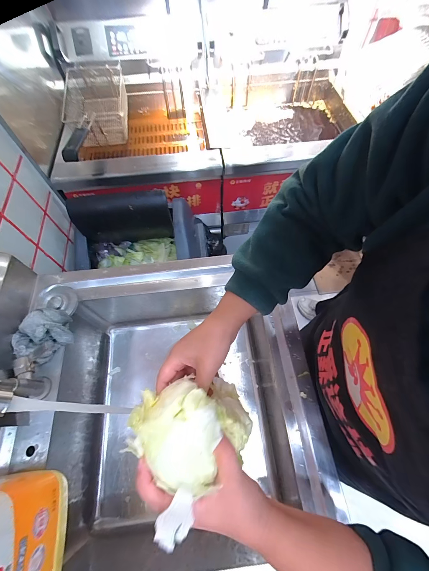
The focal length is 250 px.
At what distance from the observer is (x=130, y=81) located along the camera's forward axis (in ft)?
2.94

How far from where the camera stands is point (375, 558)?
213mm

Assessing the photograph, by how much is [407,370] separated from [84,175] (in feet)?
2.84

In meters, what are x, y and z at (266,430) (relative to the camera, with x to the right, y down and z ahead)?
(0.126, 0.350, 0.594)

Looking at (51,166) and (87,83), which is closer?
(51,166)

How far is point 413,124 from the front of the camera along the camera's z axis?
178mm

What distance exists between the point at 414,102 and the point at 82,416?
0.71 m

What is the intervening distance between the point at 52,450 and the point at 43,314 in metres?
0.25

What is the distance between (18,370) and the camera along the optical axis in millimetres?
432

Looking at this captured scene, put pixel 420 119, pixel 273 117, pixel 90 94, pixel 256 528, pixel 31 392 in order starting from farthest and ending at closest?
pixel 273 117, pixel 90 94, pixel 31 392, pixel 256 528, pixel 420 119

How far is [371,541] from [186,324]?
1.785ft

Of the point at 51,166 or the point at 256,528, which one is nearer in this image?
the point at 256,528

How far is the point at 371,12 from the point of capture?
0.87 metres

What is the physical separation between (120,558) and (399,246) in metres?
0.62

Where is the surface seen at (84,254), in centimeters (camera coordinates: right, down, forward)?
(-38.2, -9.0, 72.3)

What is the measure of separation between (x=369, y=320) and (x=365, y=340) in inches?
0.71

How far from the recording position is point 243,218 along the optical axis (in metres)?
0.95

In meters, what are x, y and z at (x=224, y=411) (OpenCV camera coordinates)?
(0.011, 0.136, 0.265)

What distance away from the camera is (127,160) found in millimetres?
734

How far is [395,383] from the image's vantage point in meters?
0.16

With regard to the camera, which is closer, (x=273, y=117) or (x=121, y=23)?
(x=121, y=23)

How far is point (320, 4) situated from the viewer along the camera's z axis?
851mm

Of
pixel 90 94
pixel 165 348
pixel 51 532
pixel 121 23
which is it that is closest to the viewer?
pixel 51 532
